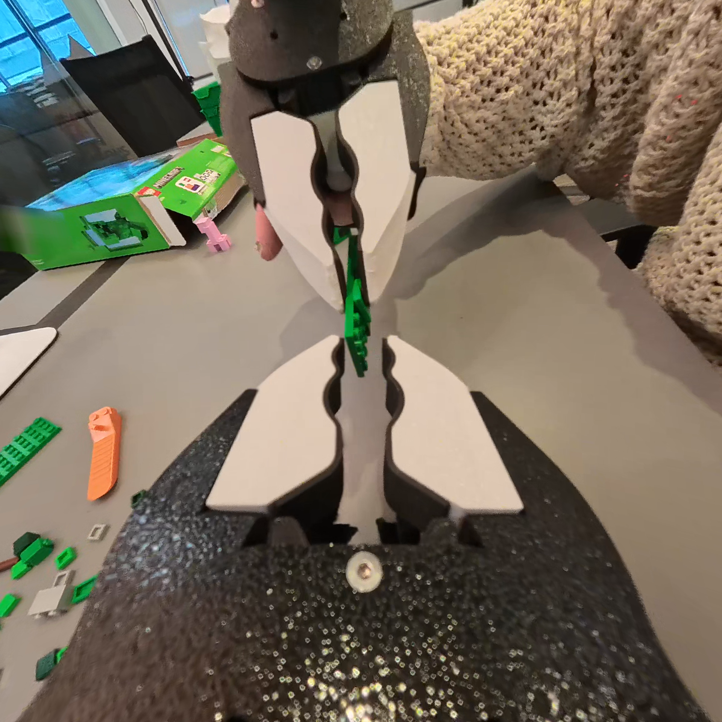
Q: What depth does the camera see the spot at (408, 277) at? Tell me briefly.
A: Close to 270 mm.
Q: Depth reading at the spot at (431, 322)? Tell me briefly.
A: The spot at (431, 322) sits about 228 mm away.
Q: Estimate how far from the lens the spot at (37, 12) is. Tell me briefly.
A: Somewhere near 2883 mm.
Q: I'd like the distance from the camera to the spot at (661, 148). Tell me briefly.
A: Approximately 199 mm.
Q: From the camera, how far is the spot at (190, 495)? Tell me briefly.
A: Depth: 65 mm.
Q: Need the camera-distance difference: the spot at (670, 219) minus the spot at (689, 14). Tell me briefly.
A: The gap is 74 mm.
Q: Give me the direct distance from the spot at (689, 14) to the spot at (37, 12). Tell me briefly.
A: They're about 5276 mm apart.
